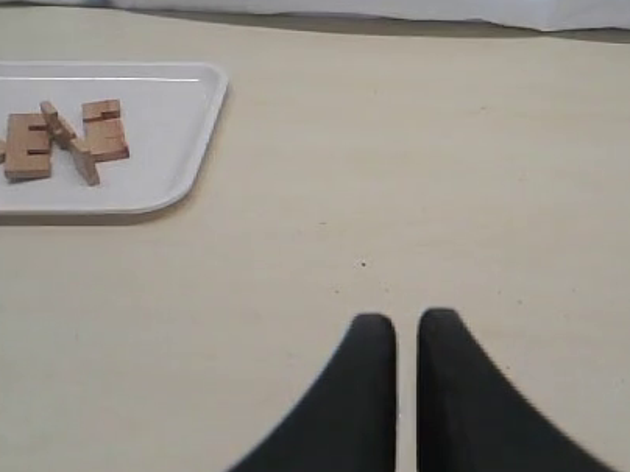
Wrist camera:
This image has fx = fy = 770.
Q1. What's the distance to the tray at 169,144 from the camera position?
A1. 527mm

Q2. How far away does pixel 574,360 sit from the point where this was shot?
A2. 358mm

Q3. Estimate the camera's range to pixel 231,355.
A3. 372mm

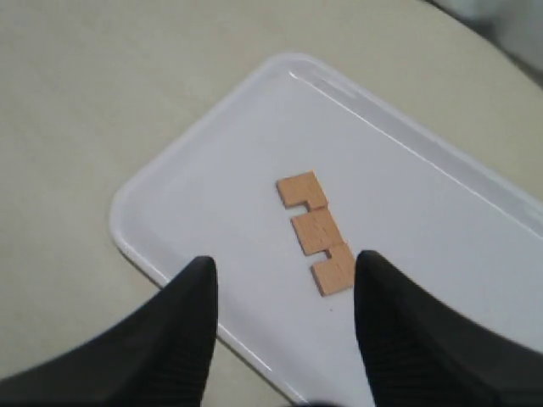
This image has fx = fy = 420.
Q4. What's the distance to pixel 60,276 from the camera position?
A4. 227mm

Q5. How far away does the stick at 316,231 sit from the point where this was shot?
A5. 255mm

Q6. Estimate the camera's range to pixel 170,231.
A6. 245mm

